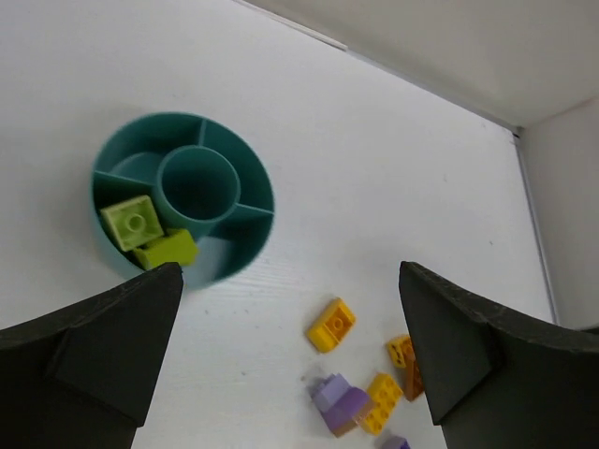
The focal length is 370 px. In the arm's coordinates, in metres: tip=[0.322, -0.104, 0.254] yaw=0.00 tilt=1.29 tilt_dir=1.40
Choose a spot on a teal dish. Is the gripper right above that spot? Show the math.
Teal dish: pixel (244, 160)
Going straight down, the gripper lands at: (167, 323)
Gap right in the picture: about 0.035 m
Gap up in the picture: about 0.142 m
Picture right, in the arm's axes = (cos(yaw), sin(yaw)) = (cos(0.00), sin(0.00)) = (1.000, 0.000)
Picture up, in the arm's axes = (-sin(yaw), cos(yaw)) = (0.000, 1.000)
Move = gap right * picture right + gap up * picture up = 0.035 * (1.000, 0.000) + 0.142 * (0.000, 1.000) = (0.035, 0.142) m
New position = tip + move = (0.322, -0.104) + (0.035, 0.142) = (0.357, 0.038) m
Length of the move = sqrt(0.035^2 + 0.142^2) = 0.146 m
Lined up (within 0.02 m)? 0.146 >= 0.02, so no
